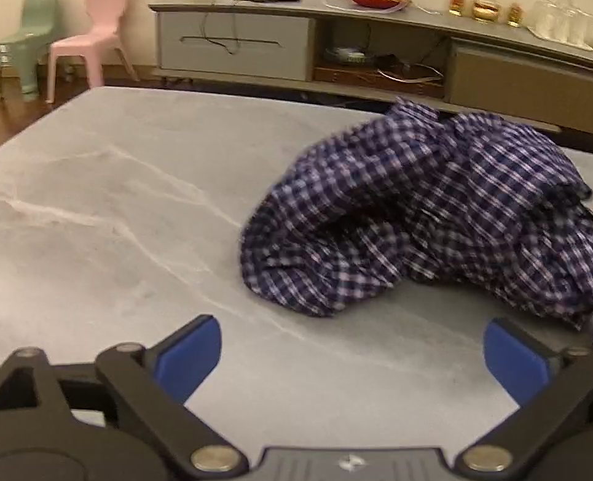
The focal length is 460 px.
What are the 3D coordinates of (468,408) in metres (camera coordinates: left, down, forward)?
(-0.103, 0.105, 0.253)

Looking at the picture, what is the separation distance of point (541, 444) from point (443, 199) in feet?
0.793

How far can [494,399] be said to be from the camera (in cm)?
25.7

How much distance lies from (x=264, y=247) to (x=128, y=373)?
244 mm

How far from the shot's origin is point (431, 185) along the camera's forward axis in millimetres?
290

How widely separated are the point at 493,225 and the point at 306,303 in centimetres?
13.3

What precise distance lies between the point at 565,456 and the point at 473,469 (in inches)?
0.59

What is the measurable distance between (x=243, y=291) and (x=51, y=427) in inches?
10.71

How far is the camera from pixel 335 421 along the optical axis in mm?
252

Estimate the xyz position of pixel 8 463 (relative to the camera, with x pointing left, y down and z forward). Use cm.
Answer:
(4.7, 3.5, 5.5)

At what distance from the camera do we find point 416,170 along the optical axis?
0.282 meters

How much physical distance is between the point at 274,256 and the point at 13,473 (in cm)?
27.7

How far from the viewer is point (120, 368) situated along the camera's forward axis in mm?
91

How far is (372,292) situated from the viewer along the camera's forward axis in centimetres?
31.4

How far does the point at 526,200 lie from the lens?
0.249m

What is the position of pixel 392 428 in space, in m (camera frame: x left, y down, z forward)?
(-0.053, 0.110, 0.246)

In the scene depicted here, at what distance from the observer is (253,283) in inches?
12.97

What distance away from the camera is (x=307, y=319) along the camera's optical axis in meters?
0.315
